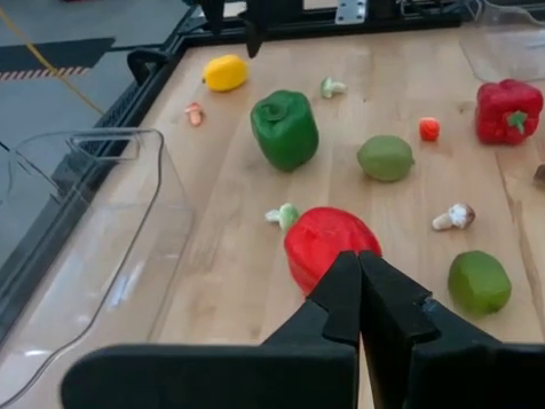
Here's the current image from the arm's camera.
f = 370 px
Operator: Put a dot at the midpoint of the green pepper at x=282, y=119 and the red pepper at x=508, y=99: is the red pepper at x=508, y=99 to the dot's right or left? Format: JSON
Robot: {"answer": "right"}
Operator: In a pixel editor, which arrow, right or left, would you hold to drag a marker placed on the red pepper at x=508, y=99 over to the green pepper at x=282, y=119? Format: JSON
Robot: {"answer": "left"}
